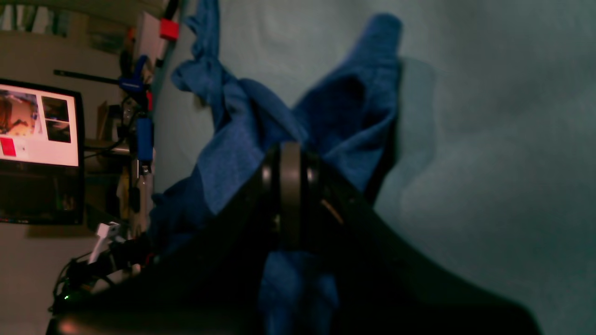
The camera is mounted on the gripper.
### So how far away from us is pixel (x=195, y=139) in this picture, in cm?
about 41.4 cm

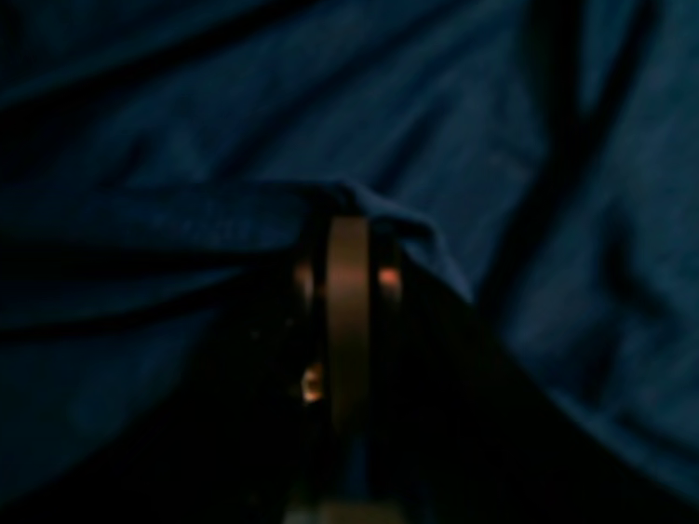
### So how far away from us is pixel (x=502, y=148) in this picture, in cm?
about 16.1 cm

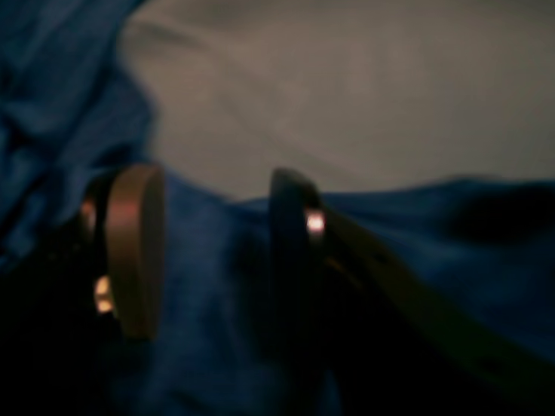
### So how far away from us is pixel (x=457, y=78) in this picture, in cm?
about 15.0 cm

